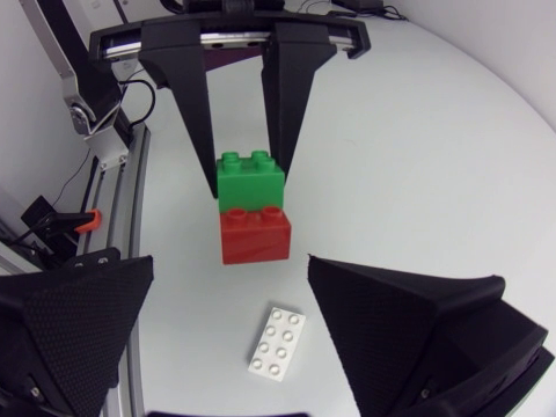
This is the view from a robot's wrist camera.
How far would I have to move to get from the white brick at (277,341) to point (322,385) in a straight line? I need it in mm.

approx. 62 millimetres

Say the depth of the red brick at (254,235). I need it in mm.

approx. 116 millimetres

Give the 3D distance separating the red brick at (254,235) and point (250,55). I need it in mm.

approx. 626 millimetres

